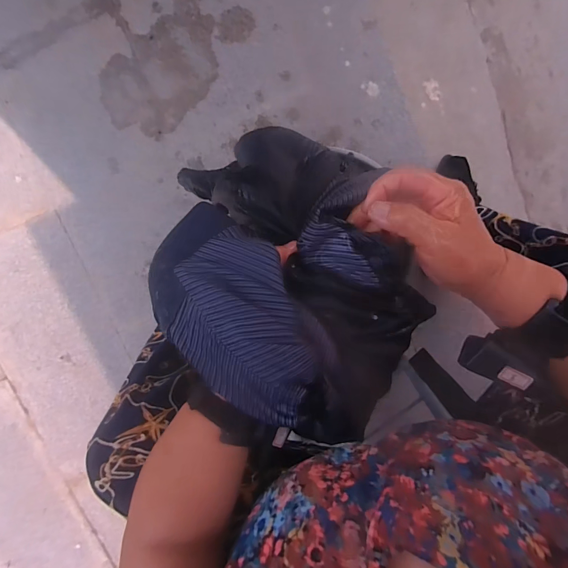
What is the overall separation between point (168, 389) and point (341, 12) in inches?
28.65

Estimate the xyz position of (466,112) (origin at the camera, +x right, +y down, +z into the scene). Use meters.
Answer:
(0.371, -0.349, 0.696)

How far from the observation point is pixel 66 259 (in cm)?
77.1

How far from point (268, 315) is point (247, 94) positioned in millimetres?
590

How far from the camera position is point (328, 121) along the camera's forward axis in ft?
2.262

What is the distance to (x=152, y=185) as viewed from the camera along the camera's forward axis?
0.723 meters

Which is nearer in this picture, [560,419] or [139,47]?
[560,419]

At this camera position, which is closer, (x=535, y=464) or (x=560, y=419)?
(x=535, y=464)

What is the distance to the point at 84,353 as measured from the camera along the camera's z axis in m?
0.818

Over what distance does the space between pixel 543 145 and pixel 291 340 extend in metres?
0.807

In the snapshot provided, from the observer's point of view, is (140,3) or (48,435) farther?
(48,435)

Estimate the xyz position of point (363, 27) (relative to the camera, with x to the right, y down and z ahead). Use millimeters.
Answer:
(153, -493, 659)

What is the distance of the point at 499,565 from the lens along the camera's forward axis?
0.187 meters

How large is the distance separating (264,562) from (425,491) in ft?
0.405

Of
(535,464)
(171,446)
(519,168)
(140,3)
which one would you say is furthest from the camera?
(519,168)

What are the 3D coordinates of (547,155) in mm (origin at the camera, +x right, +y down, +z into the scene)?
(572, -278, 743)

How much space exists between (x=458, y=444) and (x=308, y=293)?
0.535 ft

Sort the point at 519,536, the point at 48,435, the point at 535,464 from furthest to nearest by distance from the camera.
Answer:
1. the point at 48,435
2. the point at 535,464
3. the point at 519,536

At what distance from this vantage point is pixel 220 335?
0.264 meters

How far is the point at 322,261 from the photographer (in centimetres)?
29.3

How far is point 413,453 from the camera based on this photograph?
26.3 centimetres

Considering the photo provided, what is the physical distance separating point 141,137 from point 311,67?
0.373 m

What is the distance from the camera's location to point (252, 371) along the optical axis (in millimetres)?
260
